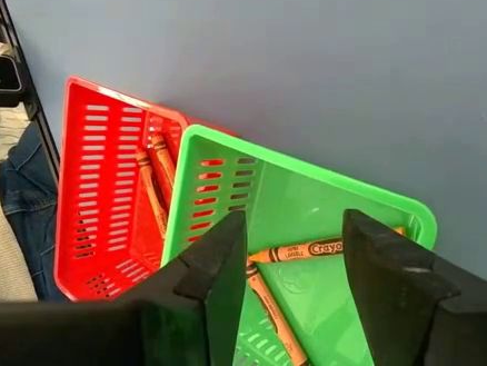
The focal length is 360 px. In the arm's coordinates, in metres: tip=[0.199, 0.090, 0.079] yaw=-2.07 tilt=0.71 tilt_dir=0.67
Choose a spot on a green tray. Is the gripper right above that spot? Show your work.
Green tray: at (294, 195)
Spot straight below the gripper: (392, 189)
Gap right in the image ≈ -0.053 m
Gap up in the image ≈ -0.008 m
Image right, in the arm's axes = (cos(yaw), sin(yaw)) = (cos(-2.07), sin(-2.07)) = (-0.479, -0.878)
Image up, in the arm's axes = (-sin(yaw), cos(yaw)) = (0.878, -0.479)
Move = gap right × image right + gap up × image up = -0.053 × (-0.479, -0.878) + (-0.008) × (0.878, -0.479) = (0.018, 0.050) m
Goal = tip + move = (0.199, 0.090) + (0.018, 0.050) = (0.217, 0.140) m
Distance to move = √(0.018² + 0.050²) = 0.053 m
Lined up (within 0.02 m)? 0.053 ≥ 0.02, so no
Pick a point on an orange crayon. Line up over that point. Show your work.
Orange crayon: at (257, 284)
Spot straight below the gripper: (392, 189)
Gap right in the image ≈ -0.071 m
Gap up in the image ≈ -0.062 m
Image right, in the arm's axes = (cos(yaw), sin(yaw)) = (cos(-2.07), sin(-2.07)) = (-0.479, -0.878)
Image up, in the arm's axes = (-sin(yaw), cos(yaw)) = (0.878, -0.479)
Move = gap right × image right + gap up × image up = -0.071 × (-0.479, -0.878) + (-0.062) × (0.878, -0.479) = (-0.020, 0.092) m
Goal = tip + move = (0.199, 0.090) + (-0.020, 0.092) = (0.179, 0.182) m
Distance to move = √((-0.020)² + 0.092²) = 0.094 m
Lined up before the move (within 0.02 m)? 0.094 ≥ 0.02, so no
